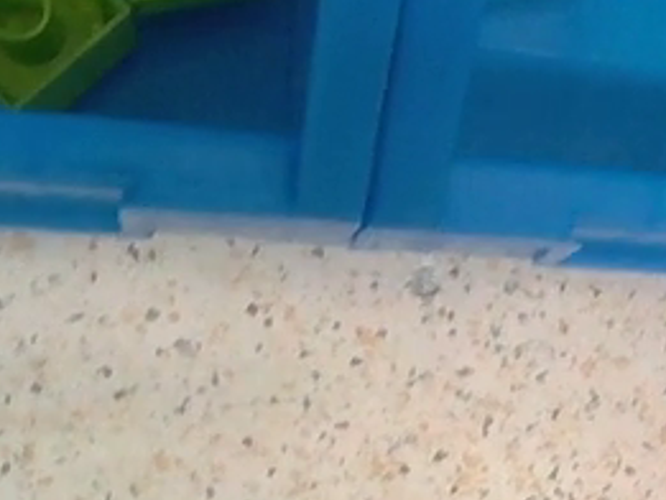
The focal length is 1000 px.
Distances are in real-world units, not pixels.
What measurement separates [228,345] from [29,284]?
4.4 cm

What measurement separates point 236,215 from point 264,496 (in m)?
0.078

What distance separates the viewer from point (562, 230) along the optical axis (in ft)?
0.611

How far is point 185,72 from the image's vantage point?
9.08 inches

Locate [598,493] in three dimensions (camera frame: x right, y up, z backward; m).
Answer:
(0.065, -0.060, -0.233)

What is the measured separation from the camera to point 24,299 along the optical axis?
0.229 metres

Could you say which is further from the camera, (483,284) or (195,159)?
(483,284)

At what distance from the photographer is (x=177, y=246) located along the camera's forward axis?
233 mm

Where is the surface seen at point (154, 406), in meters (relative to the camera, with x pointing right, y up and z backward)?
(-0.039, -0.035, -0.228)

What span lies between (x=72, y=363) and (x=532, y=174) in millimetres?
109

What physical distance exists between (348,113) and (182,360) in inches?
3.62

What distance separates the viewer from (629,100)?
24.6 centimetres

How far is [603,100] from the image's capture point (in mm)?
245

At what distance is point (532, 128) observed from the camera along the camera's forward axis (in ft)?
0.795

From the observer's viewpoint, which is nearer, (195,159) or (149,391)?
(195,159)

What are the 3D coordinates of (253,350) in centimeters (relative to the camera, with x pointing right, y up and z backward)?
(-1.7, -2.3, -23.1)

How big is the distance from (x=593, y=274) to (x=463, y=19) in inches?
4.48

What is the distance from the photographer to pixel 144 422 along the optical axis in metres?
0.227

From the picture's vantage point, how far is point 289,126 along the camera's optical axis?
20.7 centimetres

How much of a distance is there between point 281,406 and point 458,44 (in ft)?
0.359
